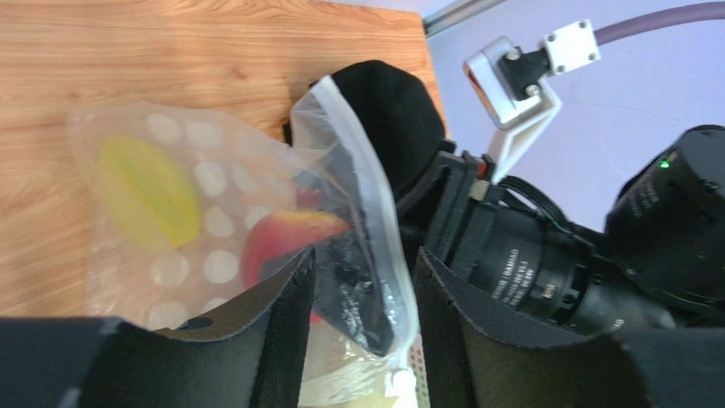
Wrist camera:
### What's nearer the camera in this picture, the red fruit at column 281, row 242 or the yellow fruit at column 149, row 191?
The red fruit.

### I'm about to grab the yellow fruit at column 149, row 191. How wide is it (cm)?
6.7 centimetres.

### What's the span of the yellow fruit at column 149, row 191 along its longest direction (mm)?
106 millimetres.

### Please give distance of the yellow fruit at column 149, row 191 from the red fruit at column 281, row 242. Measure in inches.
7.1 inches.

